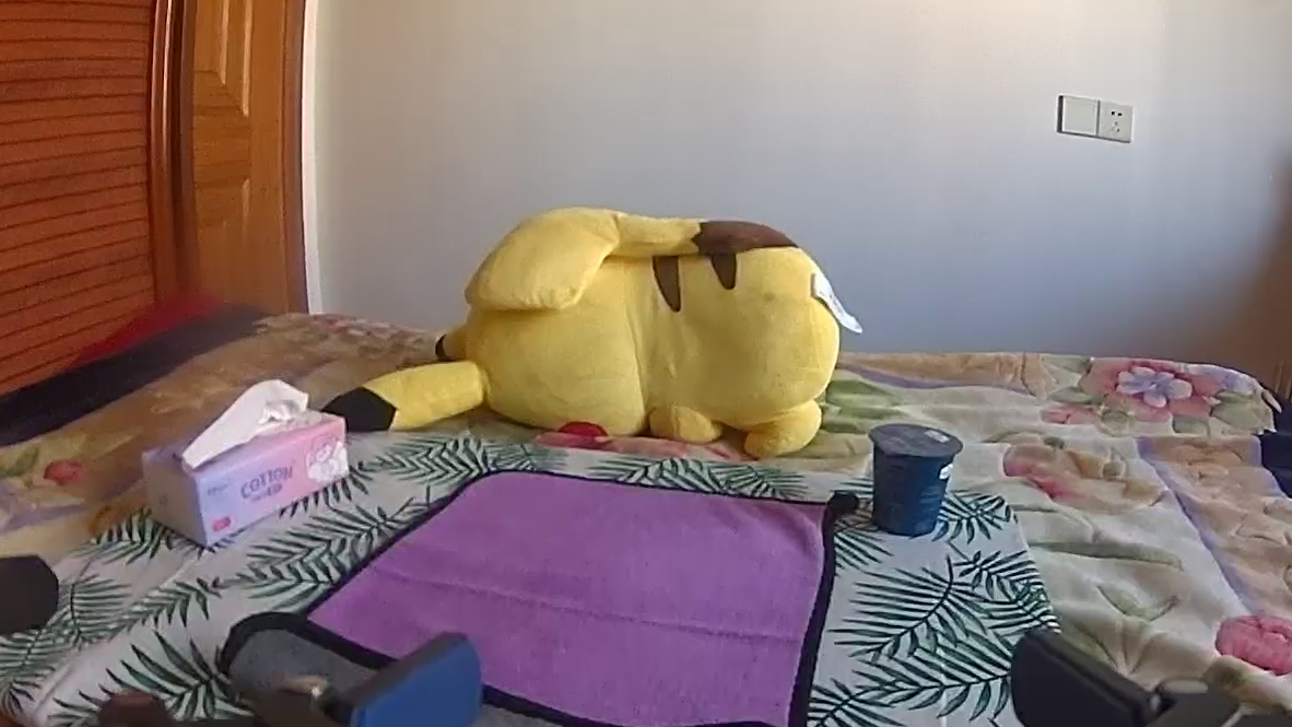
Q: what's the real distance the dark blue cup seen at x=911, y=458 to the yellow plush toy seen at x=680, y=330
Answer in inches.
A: 12.0 inches.
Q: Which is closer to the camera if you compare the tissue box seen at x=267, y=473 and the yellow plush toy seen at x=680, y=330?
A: The tissue box.
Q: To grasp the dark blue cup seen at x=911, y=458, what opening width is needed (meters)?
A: 0.053 meters.
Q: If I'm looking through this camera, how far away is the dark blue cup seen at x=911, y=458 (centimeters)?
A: 55.4 centimeters.
